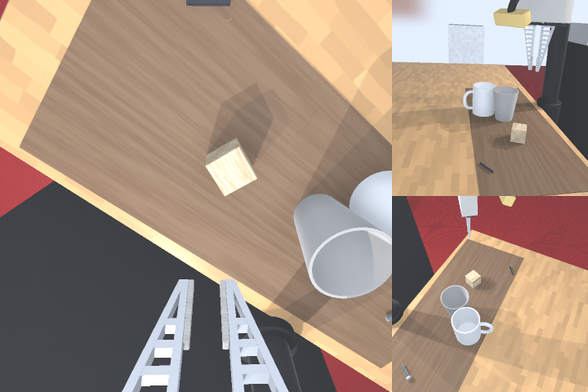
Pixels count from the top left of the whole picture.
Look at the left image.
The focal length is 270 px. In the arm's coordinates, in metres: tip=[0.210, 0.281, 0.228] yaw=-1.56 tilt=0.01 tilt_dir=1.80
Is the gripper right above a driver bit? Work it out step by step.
Driver bit: at (208, 2)
Going straight down, the gripper lands at: (210, 170)
Error right in the image ~ -0.004 m
Error up in the image ~ 0.143 m
Image right, in the arm's axes = (cos(yaw), sin(yaw)) = (cos(-1.56), sin(-1.56)) = (0.011, -1.000)
Image up, in the arm's axes = (-sin(yaw), cos(yaw)) = (1.000, 0.011)
Move = error right * image right + error up * image up = -0.004 * (0.011, -1.000) + 0.143 * (1.000, 0.011) = (0.143, 0.006) m
Target = tip + move = (0.210, 0.281) + (0.143, 0.006) = (0.353, 0.287) m
Length of the move = sqrt(0.143**2 + 0.006**2) = 0.143 m
Lined up (within 0.02 m)? 0.143 >= 0.02, so no
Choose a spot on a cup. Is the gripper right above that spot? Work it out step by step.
Cup: at (345, 254)
Going straight down, the gripper lands at: (210, 170)
Error right in the image ~ 0.151 m
Error up in the image ~ -0.091 m
Image right, in the arm's axes = (cos(yaw), sin(yaw)) = (cos(-1.56), sin(-1.56)) = (0.011, -1.000)
Image up, in the arm's axes = (-sin(yaw), cos(yaw)) = (1.000, 0.011)
Move = error right * image right + error up * image up = 0.151 * (0.011, -1.000) + (-0.091) * (1.000, 0.011) = (-0.089, -0.152) m
Target = tip + move = (0.210, 0.281) + (-0.089, -0.152) = (0.121, 0.129) m
Length of the move = sqrt((-0.089)**2 + (-0.152)**2) = 0.176 m
Lined up (within 0.02 m)? 0.176 >= 0.02, so no
